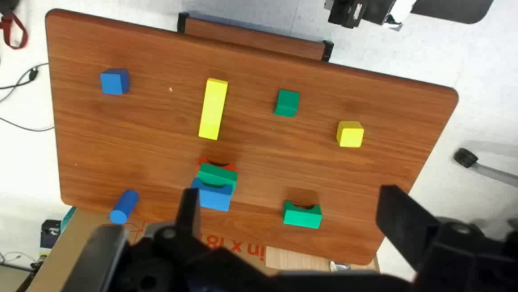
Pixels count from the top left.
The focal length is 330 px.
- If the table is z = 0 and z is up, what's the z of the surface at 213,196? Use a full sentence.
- Relative to the table, the height of the surface at 213,196 is 8.7 centimeters.
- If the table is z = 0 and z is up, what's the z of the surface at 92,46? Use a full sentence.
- The surface at 92,46 is 0.0 centimeters above the table.
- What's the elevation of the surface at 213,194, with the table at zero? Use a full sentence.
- The surface at 213,194 is 8.6 centimeters above the table.
